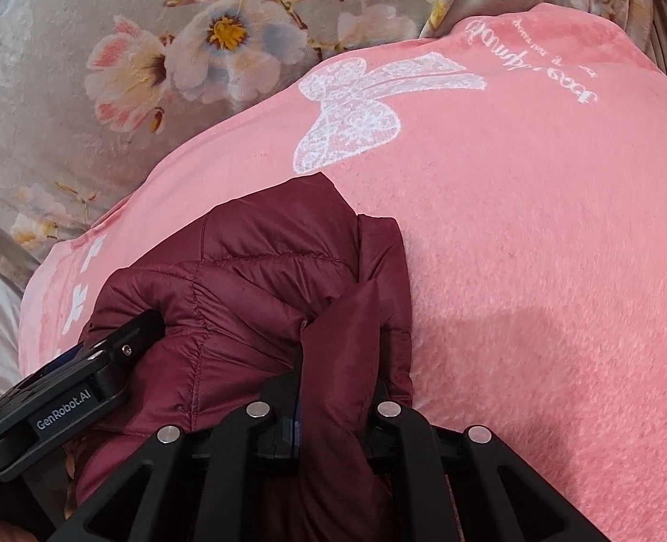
Point to the jacket. -> (x=257, y=267)
Can you tell how far the pink blanket at (x=540, y=248) is from the camera? -> 4.4 inches.
Camera distance of pixel (x=217, y=349)? -> Depth: 4.4 inches.
